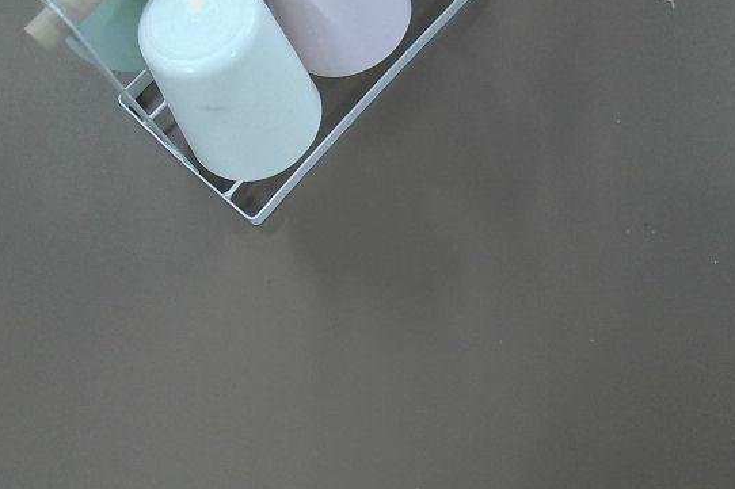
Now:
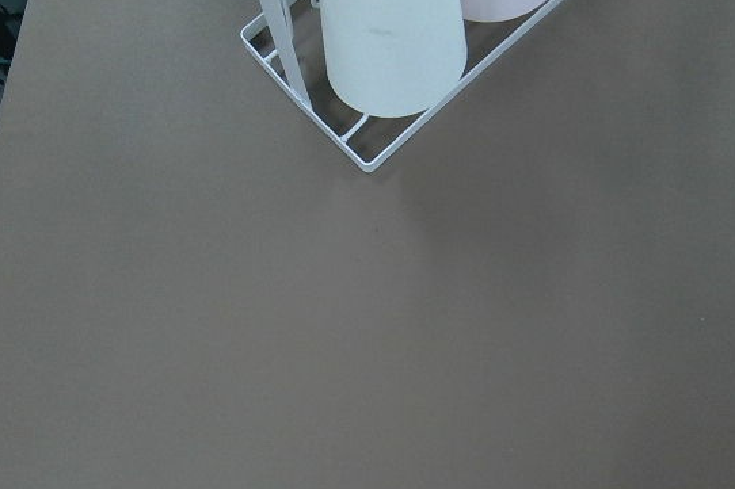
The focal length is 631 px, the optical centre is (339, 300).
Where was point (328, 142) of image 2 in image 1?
[215, 198]
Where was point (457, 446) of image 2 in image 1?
out of view
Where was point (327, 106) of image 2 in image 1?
hidden
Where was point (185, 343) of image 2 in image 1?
[88, 413]
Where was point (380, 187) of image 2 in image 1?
[270, 238]
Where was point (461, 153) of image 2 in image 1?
[346, 198]
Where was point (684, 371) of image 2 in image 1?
[578, 395]
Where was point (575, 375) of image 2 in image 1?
[473, 409]
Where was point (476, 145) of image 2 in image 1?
[360, 188]
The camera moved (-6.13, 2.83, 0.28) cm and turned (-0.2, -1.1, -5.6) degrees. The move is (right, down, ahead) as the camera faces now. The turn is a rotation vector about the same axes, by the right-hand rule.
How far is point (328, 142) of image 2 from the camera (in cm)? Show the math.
Same point in image 1: (215, 198)
Lens distortion: small
Corrected for the turn = (215, 198) rotated by (0.2, 1.1, 5.6) degrees = (238, 185)
Parallax in x = 238 - 328 = -90 px
Pixels from centre = 238 - 339 = -101 px
Depth = (focal length · move right - pixels from centre · move ahead) / parallax = (631 · (-6.13) - (-101) · 0.28) / (-90) = (-3868.03 - (-28.28)) / (-90) = -3839.75 / (-90) = 42.7 cm
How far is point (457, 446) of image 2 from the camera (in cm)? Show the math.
Same point in image 1: out of view, so can't triangulate
Estimated depth ≈ 38.8 cm
